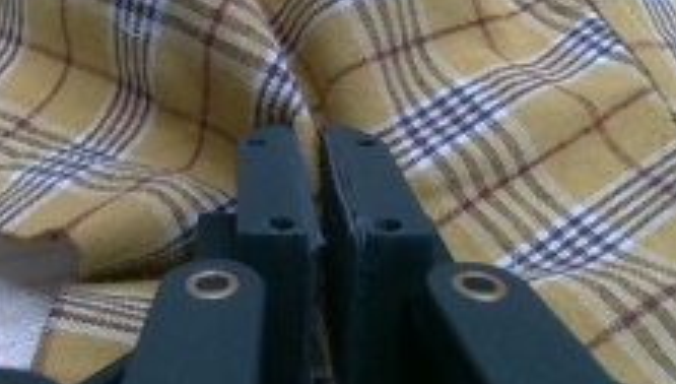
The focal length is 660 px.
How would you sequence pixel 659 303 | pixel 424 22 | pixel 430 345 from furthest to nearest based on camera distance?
pixel 424 22 → pixel 659 303 → pixel 430 345

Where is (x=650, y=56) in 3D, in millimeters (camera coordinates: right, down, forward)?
(61, -27, 137)

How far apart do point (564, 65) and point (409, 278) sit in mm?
74

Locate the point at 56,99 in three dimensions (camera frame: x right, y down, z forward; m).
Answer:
(-0.046, -0.015, 0.102)

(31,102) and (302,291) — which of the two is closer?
(302,291)

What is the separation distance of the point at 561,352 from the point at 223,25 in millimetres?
61

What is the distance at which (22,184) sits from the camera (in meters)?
0.101

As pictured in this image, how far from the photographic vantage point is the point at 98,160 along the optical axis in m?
0.096

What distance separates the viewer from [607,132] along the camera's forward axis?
126mm

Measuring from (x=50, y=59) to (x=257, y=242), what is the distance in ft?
0.190

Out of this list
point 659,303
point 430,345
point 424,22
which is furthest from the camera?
point 424,22

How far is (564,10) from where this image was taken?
0.142 meters

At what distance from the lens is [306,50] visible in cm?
11.8

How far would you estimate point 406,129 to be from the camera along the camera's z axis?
0.331ft

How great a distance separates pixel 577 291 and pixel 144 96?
0.224 ft

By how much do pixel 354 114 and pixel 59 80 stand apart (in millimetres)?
49

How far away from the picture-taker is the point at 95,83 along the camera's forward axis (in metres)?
0.104

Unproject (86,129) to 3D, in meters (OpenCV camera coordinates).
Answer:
(-0.040, -0.010, 0.099)

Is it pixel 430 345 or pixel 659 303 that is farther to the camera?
pixel 659 303

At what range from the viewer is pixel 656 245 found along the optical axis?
4.39 inches

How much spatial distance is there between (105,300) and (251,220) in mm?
25

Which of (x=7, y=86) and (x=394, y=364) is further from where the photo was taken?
(x=7, y=86)

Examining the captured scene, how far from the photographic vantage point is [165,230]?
8.9 centimetres
